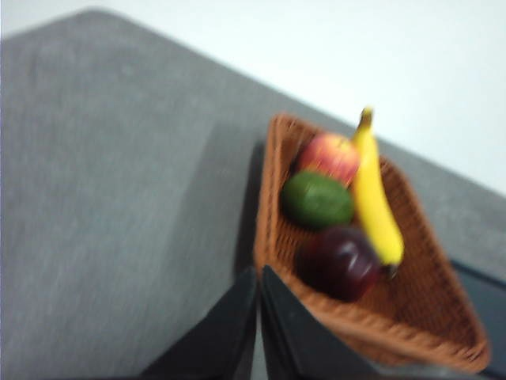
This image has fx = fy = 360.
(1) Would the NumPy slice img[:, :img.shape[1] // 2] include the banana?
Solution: no
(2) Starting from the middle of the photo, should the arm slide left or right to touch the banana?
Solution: right
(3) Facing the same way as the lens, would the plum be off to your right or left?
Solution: right
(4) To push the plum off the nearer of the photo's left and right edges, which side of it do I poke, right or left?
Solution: left
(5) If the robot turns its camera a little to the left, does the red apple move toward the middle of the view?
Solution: no
